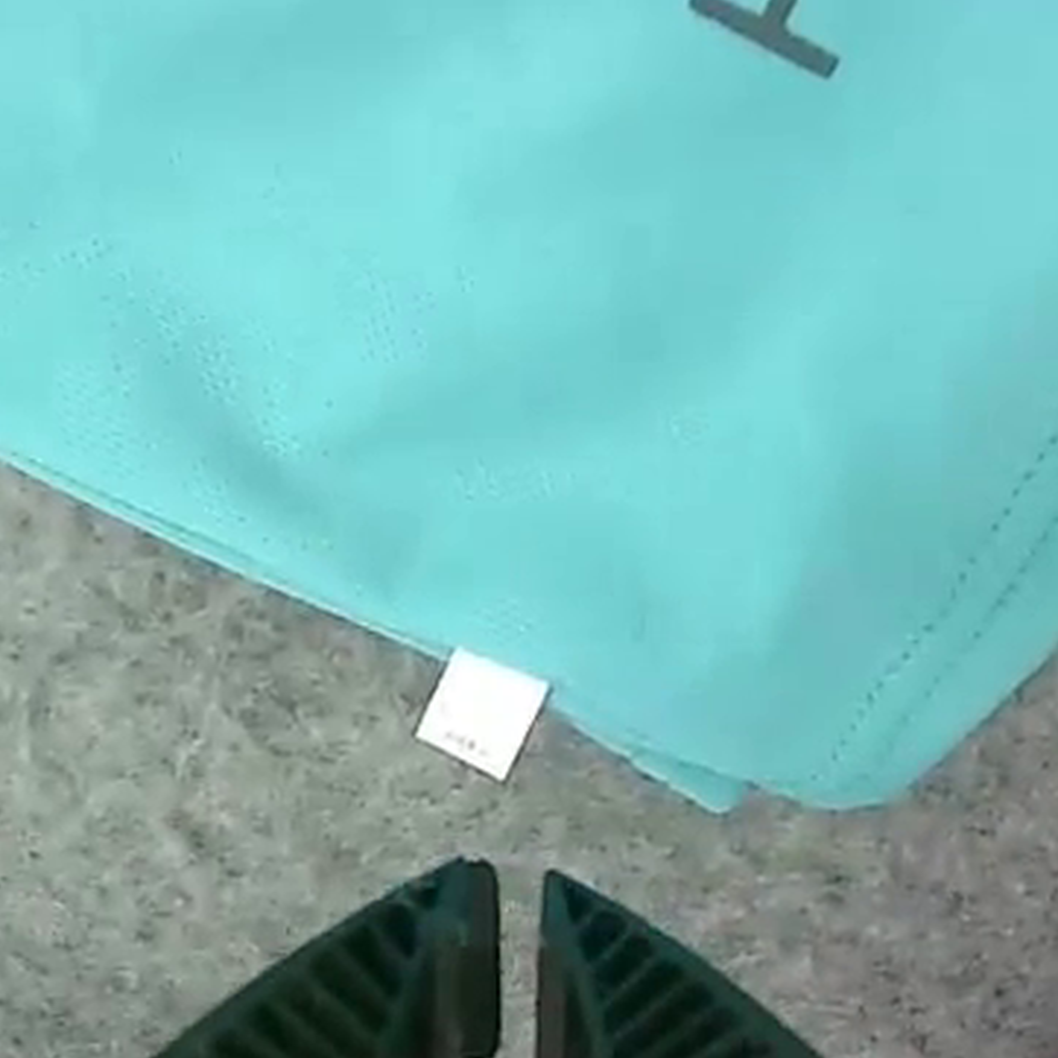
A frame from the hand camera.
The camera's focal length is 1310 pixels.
[INFO] width across the small white tag (cm): 1.6
